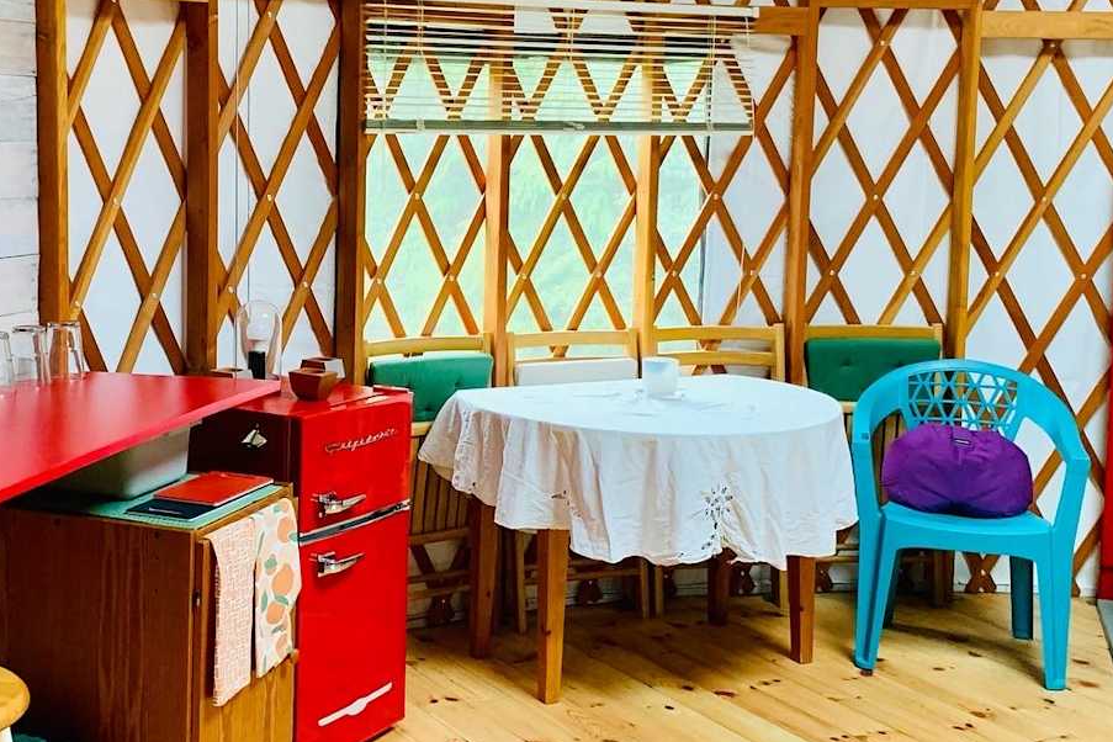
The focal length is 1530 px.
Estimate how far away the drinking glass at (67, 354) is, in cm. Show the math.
Endpoints: (67, 322), (67, 380)
Actual span ≈ 12.5 cm
Span in pixels = 380 - 322 = 58 px
Depth = focal length · actual span / span in pixels = 1530 · 12.5 / 58 = 329.7 cm
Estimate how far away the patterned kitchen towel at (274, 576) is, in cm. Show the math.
Endpoints: (276, 501), (276, 666)
Actual span ≈ 33.8 cm
Span in pixels = 666 - 501 = 165 px
Depth = focal length · actual span / span in pixels = 1530 · 33.8 / 165 = 313.4 cm
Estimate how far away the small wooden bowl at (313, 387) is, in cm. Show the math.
Endpoints: (287, 376), (339, 382)
Actual span ≈ 12.2 cm
Span in pixels = √((339 - 287)² + (382 - 376)²) = 52 px
Depth = focal length · actual span / span in pixels = 1530 · 12.2 / 52 = 359.0 cm
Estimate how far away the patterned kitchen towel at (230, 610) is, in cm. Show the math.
Endpoints: (230, 523), (234, 697)
Actual span ≈ 33.4 cm
Span in pixels = √((234 - 230)² + (697 - 523)²) = 174 px
Depth = focal length · actual span / span in pixels = 1530 · 33.4 / 174 = 293.7 cm
